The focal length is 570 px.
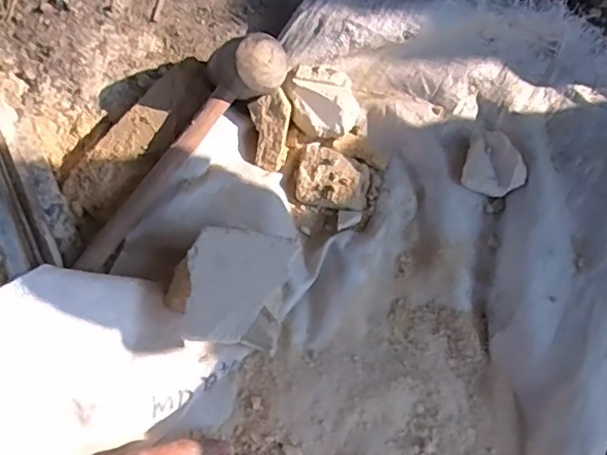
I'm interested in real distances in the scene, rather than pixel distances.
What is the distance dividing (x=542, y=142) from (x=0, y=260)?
20.82 inches

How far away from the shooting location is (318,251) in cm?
56.8

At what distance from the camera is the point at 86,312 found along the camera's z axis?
0.45 m

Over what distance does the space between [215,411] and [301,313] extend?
120mm

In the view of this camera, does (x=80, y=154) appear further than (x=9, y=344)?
Yes

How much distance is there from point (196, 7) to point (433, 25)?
0.27 meters

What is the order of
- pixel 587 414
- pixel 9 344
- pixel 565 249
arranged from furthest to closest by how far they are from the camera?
pixel 565 249 > pixel 587 414 > pixel 9 344

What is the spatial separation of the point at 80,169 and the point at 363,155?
28.8 cm

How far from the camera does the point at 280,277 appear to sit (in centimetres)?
49.8

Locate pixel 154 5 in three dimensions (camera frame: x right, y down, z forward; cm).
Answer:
(-17.2, -25.6, 65.5)

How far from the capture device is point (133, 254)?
55.6 cm

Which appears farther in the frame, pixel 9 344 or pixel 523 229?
pixel 523 229

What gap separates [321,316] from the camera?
545 millimetres

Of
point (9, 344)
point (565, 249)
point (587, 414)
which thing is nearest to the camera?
point (9, 344)

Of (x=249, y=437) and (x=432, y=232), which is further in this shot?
(x=432, y=232)

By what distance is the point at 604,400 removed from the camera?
499mm

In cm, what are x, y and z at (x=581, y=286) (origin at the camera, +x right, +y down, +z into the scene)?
(26.6, 5.6, 54.4)

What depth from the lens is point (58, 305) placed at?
0.43 metres

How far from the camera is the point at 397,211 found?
1.919ft

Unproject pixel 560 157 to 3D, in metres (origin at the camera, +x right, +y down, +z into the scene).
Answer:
(0.277, -0.075, 0.613)

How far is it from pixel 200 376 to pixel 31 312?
0.15 m

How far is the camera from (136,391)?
46.4cm

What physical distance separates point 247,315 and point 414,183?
238 mm
